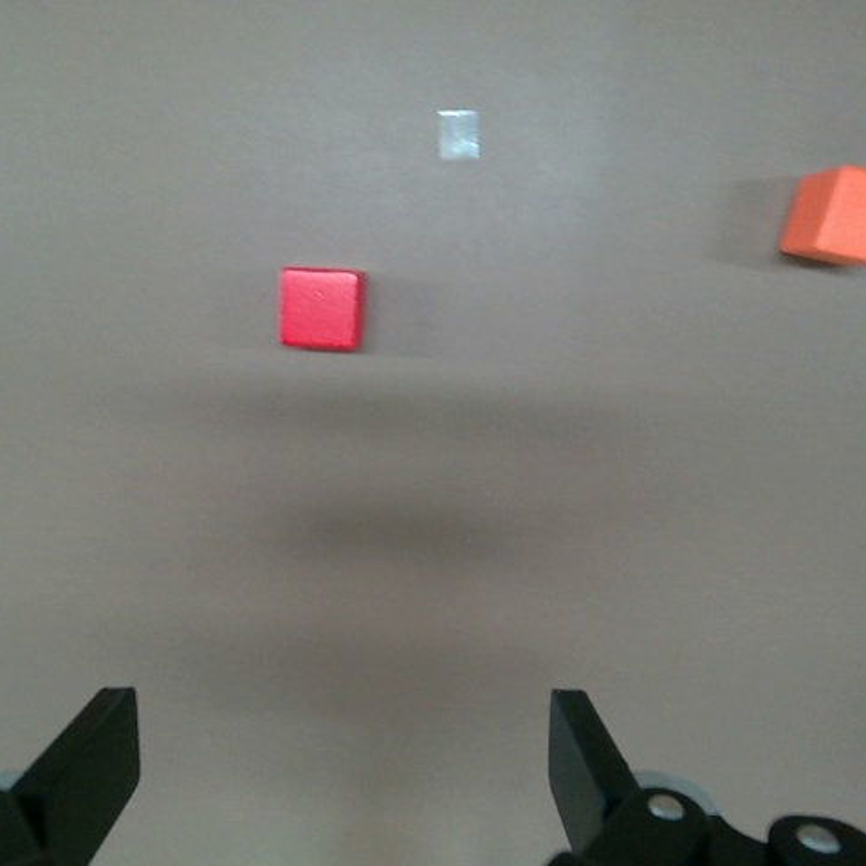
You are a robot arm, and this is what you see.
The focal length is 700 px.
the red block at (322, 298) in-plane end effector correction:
0.033 metres left; 0.127 metres up.
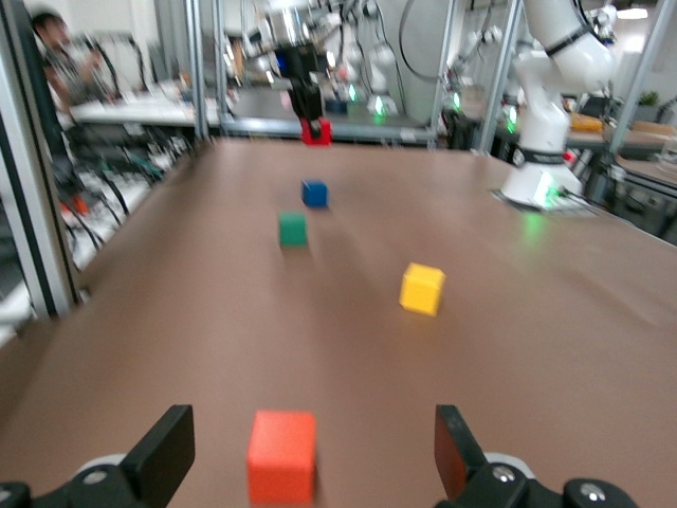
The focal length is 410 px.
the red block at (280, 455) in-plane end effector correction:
0.036 metres left; 0.099 metres down.
